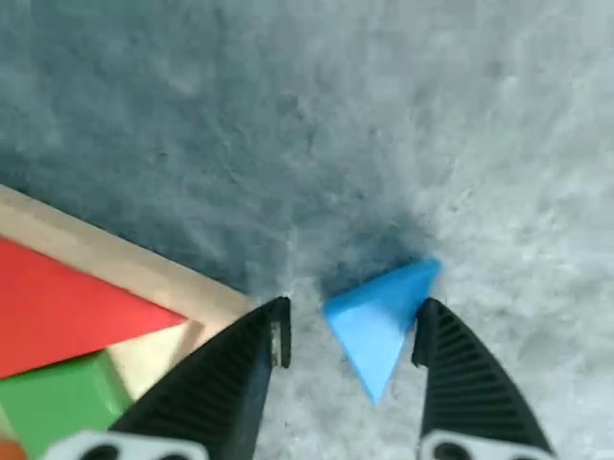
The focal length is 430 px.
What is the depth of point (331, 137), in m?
0.11
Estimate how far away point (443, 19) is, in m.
0.11
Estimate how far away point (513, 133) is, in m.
0.11
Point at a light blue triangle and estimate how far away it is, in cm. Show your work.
Location: (376, 319)
Opposite edges: (333, 297), (408, 332)
Size in pixels = √((408 - 333)² + (332 - 297)²) = 83 px
Actual size ≈ 2.2 cm
Depth = focal length · actual size / size in pixels = 430 · 2.2 / 83 = 11.4 cm
